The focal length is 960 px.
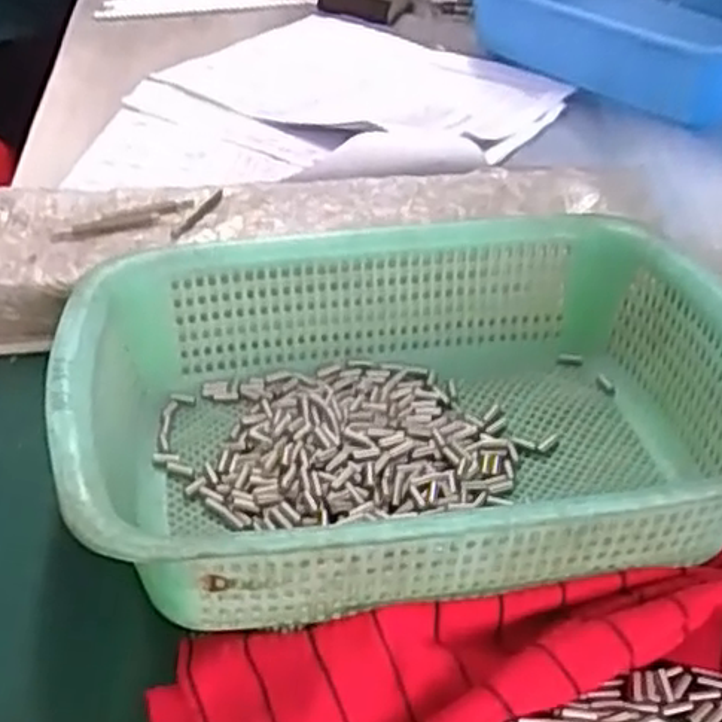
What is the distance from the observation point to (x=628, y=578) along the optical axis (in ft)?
1.221

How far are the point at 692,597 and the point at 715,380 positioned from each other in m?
0.120

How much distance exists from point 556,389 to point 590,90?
412 mm

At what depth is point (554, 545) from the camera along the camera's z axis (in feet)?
1.169

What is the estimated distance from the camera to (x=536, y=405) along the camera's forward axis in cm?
49.6

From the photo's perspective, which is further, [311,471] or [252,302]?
[252,302]

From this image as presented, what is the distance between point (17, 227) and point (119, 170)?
0.554 feet

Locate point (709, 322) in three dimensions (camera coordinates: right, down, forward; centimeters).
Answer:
(16.0, -1.7, 45.0)

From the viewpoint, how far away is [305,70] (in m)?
0.861

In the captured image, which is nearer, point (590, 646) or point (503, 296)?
point (590, 646)

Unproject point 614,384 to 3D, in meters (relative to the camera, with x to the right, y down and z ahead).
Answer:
(0.132, 0.013, 0.506)

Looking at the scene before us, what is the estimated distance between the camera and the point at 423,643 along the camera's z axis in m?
0.353

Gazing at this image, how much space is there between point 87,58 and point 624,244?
0.604 m

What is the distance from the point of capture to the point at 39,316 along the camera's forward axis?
0.532 meters

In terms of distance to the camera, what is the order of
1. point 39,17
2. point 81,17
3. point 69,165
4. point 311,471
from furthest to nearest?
point 39,17 → point 81,17 → point 69,165 → point 311,471

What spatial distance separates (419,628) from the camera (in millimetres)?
355

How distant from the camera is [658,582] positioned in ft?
1.210

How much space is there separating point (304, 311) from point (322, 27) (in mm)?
535

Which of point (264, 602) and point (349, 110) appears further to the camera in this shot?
point (349, 110)

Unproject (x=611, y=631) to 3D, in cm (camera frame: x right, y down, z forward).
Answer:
(9.3, 10.1, 34.9)

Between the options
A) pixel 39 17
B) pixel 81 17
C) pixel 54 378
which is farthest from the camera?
pixel 39 17

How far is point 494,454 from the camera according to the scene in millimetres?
470

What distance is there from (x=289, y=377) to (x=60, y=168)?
1.109 feet
